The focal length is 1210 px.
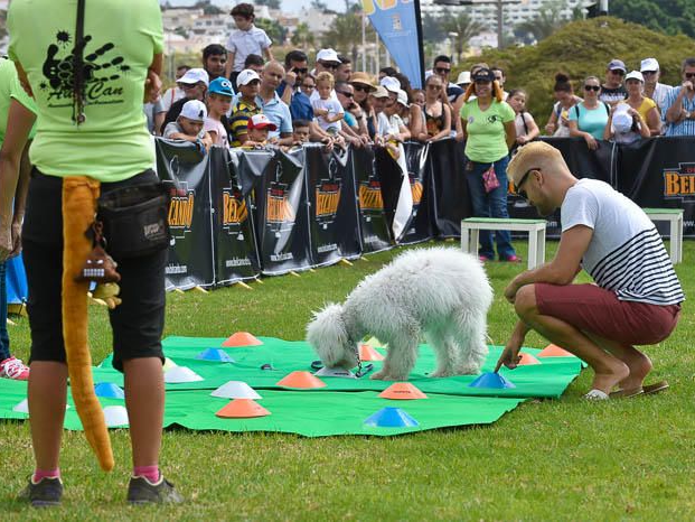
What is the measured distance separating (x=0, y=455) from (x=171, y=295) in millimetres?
6125

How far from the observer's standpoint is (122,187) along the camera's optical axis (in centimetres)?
433

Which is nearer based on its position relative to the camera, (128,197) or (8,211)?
(128,197)

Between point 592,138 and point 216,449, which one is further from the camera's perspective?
point 592,138

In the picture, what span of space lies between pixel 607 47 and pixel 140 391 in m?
41.5

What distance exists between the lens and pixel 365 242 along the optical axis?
16.5 m

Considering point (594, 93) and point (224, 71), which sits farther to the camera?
point (594, 93)

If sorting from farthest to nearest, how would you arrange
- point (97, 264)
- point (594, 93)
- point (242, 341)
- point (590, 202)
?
1. point (594, 93)
2. point (242, 341)
3. point (590, 202)
4. point (97, 264)

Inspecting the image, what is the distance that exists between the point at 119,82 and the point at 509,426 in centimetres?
296

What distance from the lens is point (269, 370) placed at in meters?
8.16

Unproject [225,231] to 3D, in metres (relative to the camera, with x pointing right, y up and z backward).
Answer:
(-1.28, 0.31, -12.76)

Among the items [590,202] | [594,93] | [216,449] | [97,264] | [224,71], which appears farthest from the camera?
[594,93]

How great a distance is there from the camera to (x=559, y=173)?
270 inches

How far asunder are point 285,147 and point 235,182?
1385 millimetres

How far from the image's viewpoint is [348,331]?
305 inches

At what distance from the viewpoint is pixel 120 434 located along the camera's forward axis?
6.02 metres

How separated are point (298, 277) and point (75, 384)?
9418 millimetres

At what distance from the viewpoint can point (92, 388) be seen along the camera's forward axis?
4.43 m

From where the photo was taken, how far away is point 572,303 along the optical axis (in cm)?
690

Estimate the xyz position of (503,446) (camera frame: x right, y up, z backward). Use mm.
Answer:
(742, -884, -5794)

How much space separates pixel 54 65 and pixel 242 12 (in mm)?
11494

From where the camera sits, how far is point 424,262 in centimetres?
763

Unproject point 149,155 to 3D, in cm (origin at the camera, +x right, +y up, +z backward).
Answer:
(-73, 39, -447)
